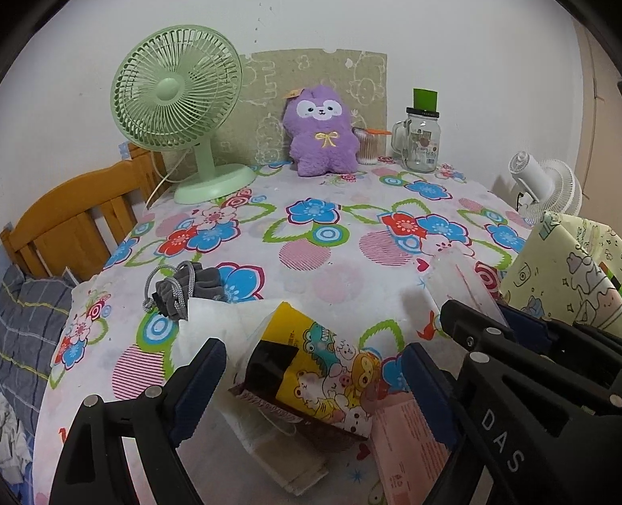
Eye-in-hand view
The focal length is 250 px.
Please tell me whether the spot at x=442, y=116 or the spot at x=300, y=224 is farther from the camera. Answer: The spot at x=442, y=116.
Which would the camera see as farther away: the spot at x=465, y=89 or the spot at x=505, y=332? Answer: The spot at x=465, y=89.
delta depth the spot at x=356, y=126 vs the spot at x=282, y=308, in centimetres? Round it. Answer: 43 cm.
